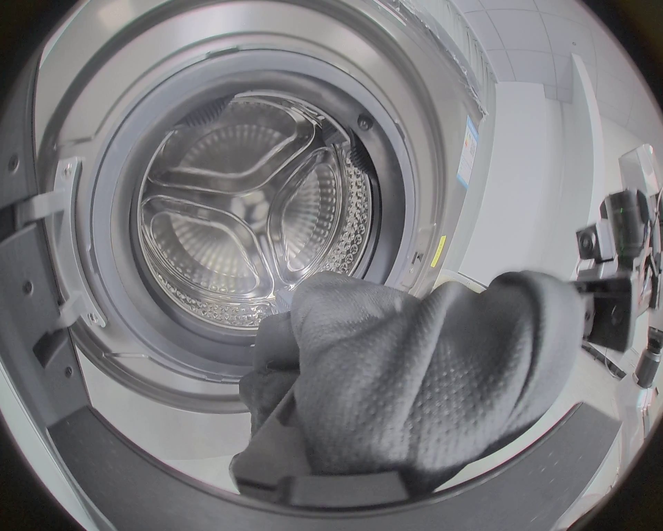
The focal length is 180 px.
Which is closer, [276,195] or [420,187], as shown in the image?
[420,187]

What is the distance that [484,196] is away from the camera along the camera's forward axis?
65.20 inches

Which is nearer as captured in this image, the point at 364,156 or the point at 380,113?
the point at 380,113

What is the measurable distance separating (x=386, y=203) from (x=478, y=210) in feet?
7.596

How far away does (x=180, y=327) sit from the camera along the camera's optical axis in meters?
0.158

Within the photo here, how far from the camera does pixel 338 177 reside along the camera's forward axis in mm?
429

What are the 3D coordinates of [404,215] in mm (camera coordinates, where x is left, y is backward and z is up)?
(-90, -206, 61)

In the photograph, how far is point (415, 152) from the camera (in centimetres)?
17.8

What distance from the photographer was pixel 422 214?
227 mm

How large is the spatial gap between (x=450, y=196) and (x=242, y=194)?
39.6 cm

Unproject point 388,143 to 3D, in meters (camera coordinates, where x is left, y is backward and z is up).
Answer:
(-0.057, -0.153, 0.121)

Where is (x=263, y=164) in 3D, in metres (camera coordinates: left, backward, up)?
(0.149, -0.345, 0.221)

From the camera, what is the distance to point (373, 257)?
10.46 inches

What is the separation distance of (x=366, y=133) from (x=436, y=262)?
23.9cm

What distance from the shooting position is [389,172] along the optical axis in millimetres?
188

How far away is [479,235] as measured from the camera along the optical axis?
5.829 ft

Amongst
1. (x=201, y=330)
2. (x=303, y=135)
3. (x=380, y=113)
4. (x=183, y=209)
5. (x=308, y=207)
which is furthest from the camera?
(x=308, y=207)

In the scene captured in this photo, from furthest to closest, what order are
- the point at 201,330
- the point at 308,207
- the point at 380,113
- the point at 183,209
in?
the point at 308,207
the point at 183,209
the point at 201,330
the point at 380,113

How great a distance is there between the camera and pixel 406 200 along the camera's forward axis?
7.66 inches

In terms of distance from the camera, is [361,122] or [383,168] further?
[383,168]

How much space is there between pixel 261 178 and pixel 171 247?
24.7cm

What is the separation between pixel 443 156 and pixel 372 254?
0.175m

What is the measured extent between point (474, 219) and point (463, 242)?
12.60 inches
